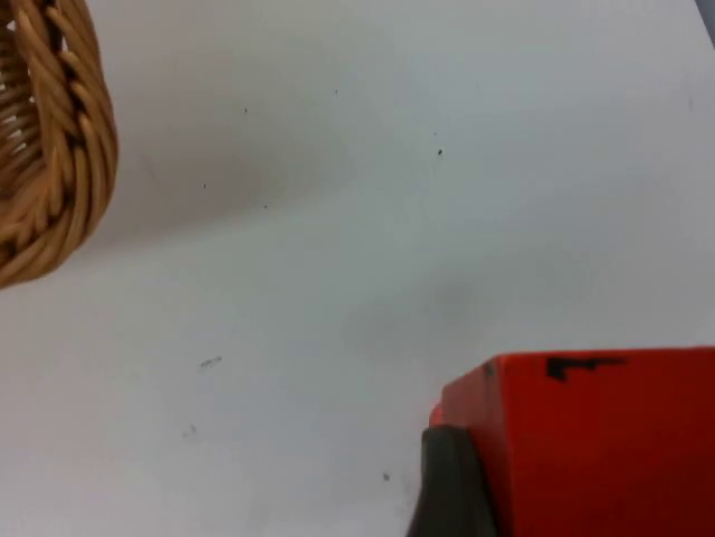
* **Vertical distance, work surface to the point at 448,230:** 0cm
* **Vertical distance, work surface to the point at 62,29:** 20cm
